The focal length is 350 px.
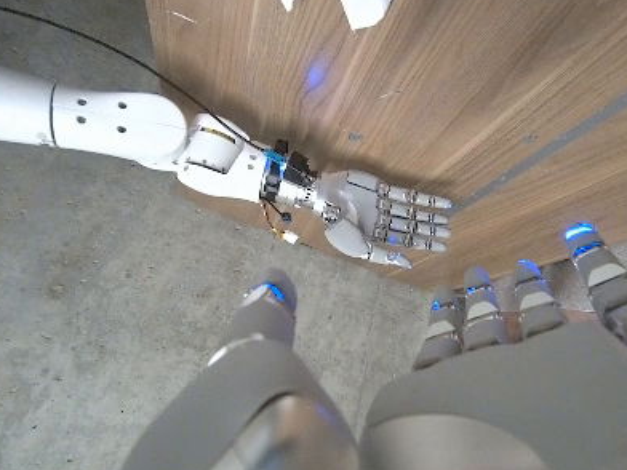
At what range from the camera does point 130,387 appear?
0.800 metres

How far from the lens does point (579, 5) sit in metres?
0.264

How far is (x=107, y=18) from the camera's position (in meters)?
1.042

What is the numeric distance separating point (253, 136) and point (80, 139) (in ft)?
0.713

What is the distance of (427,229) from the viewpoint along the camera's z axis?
1.694 ft

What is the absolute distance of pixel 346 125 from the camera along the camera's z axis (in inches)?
19.57

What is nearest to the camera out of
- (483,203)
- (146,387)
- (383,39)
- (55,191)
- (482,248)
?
(383,39)

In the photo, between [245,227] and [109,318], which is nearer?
[109,318]

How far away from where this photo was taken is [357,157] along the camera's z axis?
1.801 ft

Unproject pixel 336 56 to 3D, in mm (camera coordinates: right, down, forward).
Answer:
(30, -180, 405)

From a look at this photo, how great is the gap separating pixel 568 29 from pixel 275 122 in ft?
1.245

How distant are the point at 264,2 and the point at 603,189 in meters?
0.466

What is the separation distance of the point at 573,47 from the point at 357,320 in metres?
0.749

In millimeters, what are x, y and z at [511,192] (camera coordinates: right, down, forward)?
(300, -60, 493)

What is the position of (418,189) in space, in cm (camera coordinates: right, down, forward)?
(17.5, -7.0, 56.9)

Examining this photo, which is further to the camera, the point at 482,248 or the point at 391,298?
the point at 391,298

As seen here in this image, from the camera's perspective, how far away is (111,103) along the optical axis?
0.454m

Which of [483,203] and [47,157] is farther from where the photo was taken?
[47,157]

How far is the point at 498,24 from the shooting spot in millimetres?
305

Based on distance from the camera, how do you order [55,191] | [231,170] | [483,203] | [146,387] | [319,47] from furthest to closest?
[55,191]
[146,387]
[483,203]
[231,170]
[319,47]

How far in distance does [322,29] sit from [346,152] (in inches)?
7.48

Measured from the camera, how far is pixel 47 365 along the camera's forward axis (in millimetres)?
795

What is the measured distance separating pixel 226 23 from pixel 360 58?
0.490 ft
